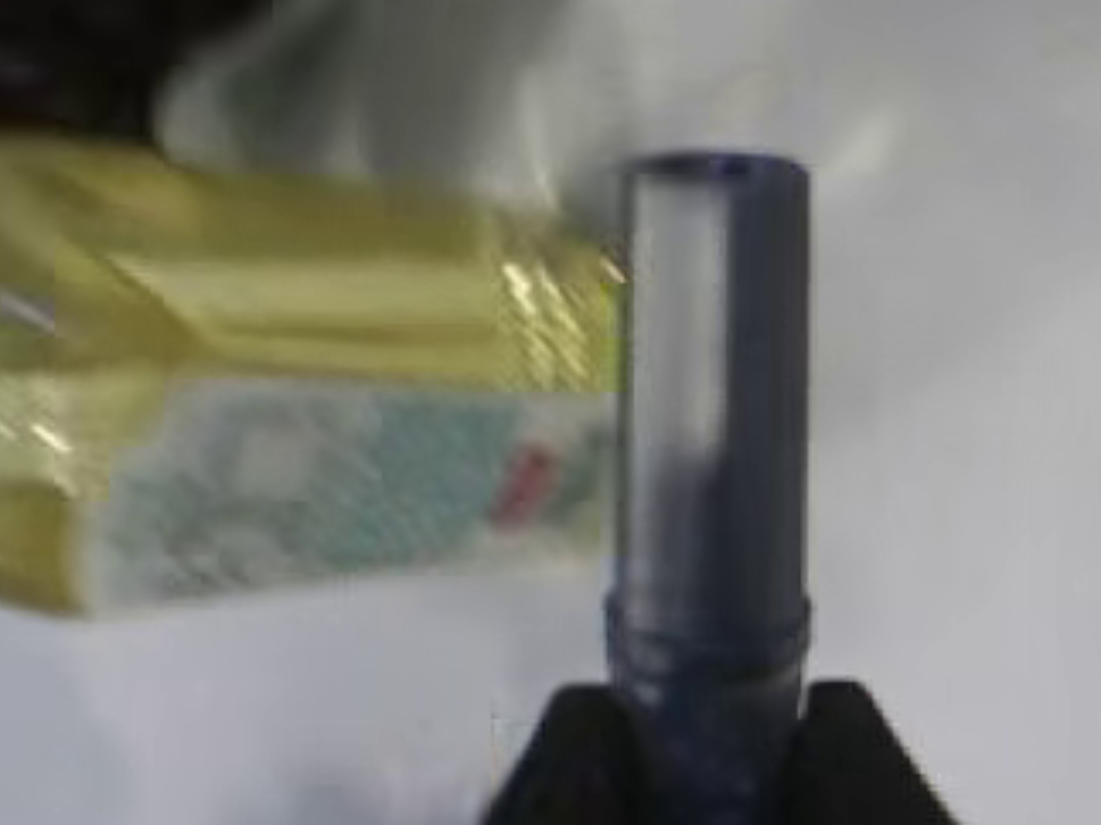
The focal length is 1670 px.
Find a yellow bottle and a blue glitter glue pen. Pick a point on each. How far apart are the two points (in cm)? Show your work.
Yellow bottle: at (131, 427), depth: about 23.5 cm
Blue glitter glue pen: at (710, 427), depth: about 10.1 cm
Offset in the image plane: about 8.2 cm
Depth offset = 23.5 - 10.1 = 13.4 cm
Distance = sqrt(offset in the image plane^2 + depth offset^2) = sqrt(8.2^2 + 13.4^2) = 15.7 cm
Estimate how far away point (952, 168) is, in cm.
29.8
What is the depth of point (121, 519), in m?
0.24
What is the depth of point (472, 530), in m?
0.31
